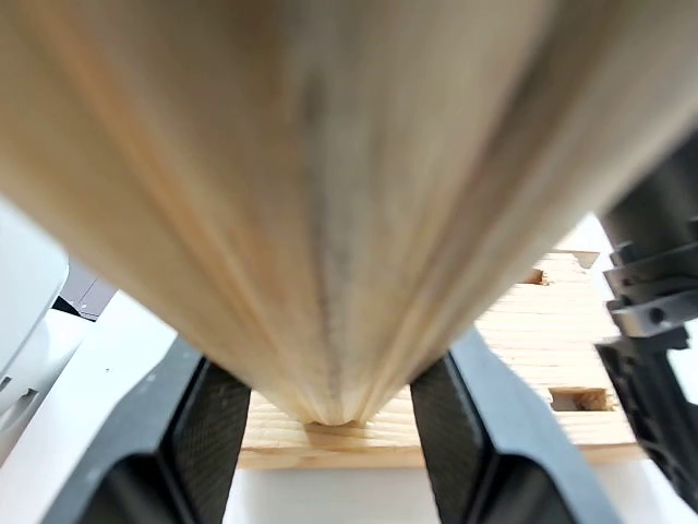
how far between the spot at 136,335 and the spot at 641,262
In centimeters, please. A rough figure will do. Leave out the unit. 25
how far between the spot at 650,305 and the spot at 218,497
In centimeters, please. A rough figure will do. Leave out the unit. 14
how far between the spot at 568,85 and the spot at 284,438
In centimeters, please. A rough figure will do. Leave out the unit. 12
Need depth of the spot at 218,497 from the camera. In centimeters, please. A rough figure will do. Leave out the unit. 7
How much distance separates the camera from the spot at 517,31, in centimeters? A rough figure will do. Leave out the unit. 3
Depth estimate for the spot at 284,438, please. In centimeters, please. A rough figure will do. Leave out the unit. 12
